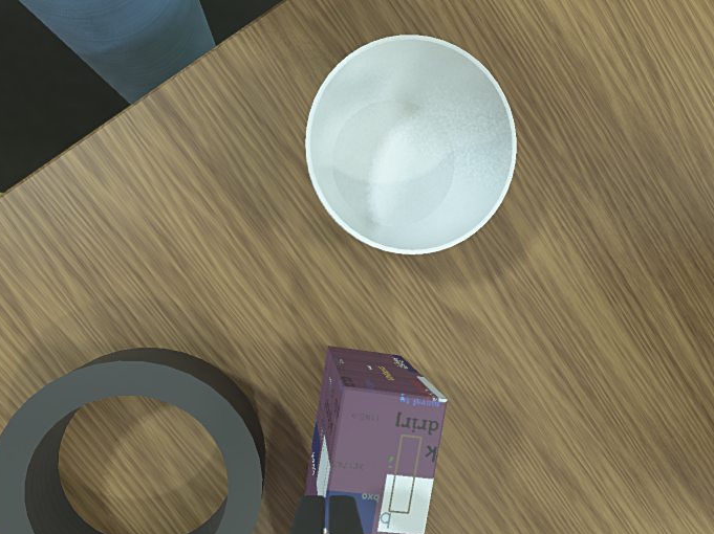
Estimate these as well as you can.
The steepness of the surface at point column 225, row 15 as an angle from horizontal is 90 deg.
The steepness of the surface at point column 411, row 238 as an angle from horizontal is 65 deg.
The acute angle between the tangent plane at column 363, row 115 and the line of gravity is 89 deg.
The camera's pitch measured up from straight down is 9 deg.
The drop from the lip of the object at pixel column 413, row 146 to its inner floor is 3.1 centimetres.
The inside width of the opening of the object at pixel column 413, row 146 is 7.7 centimetres.
